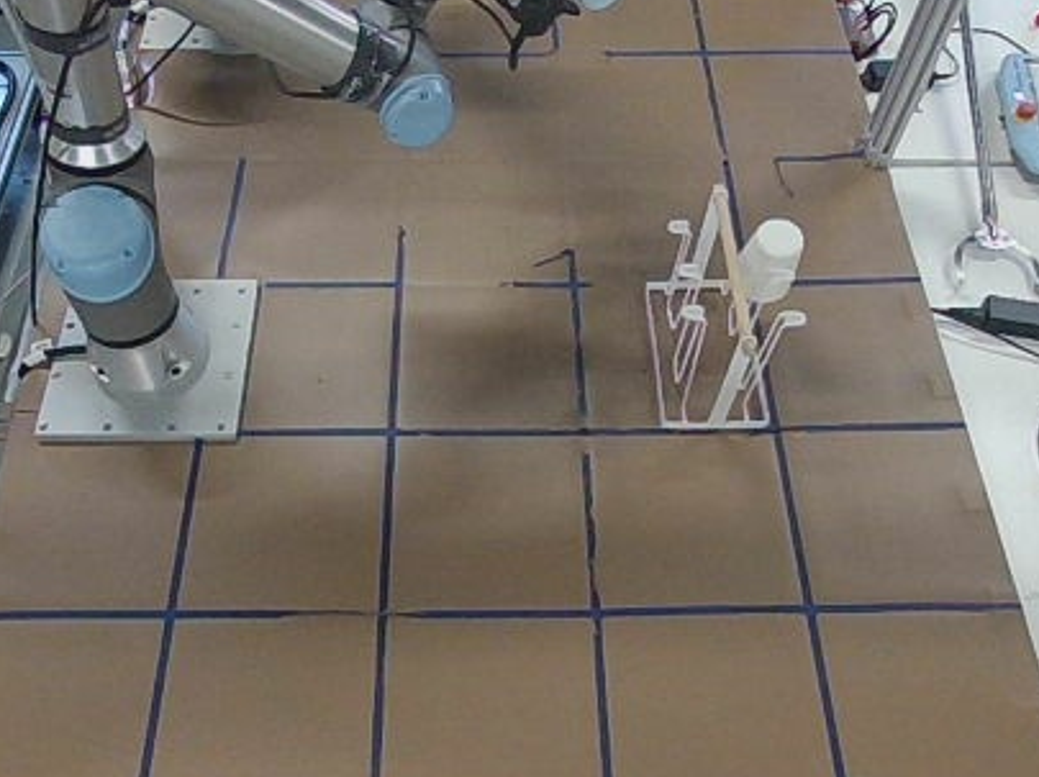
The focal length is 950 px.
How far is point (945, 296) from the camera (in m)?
1.371
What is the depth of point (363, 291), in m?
1.297
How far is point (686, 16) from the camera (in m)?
1.579
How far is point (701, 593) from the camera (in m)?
1.071
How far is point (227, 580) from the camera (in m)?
1.085
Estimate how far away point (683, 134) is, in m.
1.445
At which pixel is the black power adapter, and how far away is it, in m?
(1035, 319), 1.339 m
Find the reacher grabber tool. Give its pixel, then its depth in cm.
(991, 239), 141.2 cm
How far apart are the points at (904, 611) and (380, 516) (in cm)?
60.3
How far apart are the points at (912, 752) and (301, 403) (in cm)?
80.7
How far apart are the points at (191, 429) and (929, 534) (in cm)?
89.7
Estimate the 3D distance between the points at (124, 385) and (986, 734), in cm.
106.3
